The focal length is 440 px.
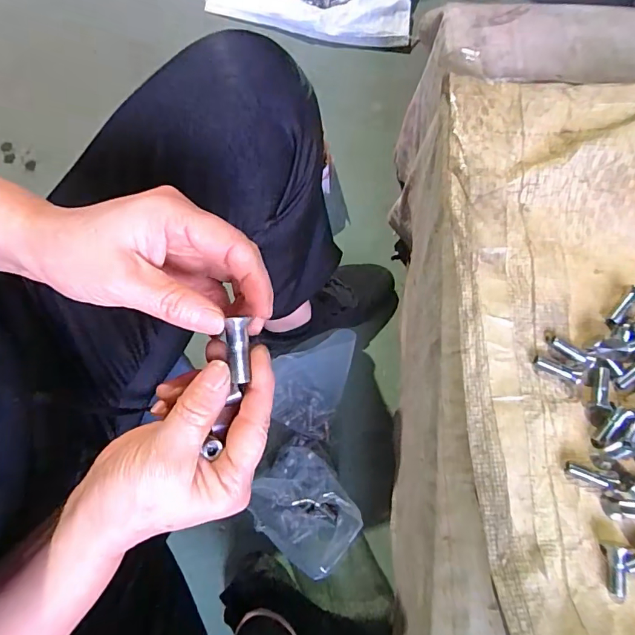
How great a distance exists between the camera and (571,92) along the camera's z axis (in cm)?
40.6

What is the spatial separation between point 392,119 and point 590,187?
0.474 m

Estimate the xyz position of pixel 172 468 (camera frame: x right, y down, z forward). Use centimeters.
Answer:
(-6.9, 7.1, 20.7)

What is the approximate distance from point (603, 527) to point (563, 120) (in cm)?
35.0

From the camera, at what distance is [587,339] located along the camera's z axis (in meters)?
0.375

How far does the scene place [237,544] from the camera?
2.060ft

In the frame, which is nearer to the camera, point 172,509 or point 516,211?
point 172,509

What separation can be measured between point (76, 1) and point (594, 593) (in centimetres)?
122.4

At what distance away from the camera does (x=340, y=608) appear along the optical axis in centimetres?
60.5

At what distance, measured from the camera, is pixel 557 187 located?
39.0cm

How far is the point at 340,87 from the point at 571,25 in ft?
1.377

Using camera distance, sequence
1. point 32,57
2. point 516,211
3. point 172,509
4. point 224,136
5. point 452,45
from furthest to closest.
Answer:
point 32,57
point 452,45
point 516,211
point 224,136
point 172,509

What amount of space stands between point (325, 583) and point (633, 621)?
15.97 inches

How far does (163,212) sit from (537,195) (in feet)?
1.084

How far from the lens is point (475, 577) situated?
337 millimetres

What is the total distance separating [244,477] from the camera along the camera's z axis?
0.732 ft

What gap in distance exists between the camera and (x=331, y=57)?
82.3 cm

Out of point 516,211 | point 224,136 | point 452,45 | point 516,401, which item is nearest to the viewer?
point 224,136

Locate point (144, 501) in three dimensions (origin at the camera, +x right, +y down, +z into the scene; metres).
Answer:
(-0.082, 0.087, 0.207)

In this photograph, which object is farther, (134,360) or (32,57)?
(32,57)

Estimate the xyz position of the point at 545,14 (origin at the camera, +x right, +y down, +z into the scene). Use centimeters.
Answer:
(24.3, -32.3, 46.7)

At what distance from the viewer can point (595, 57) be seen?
453mm

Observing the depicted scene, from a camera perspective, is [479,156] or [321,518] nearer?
[479,156]
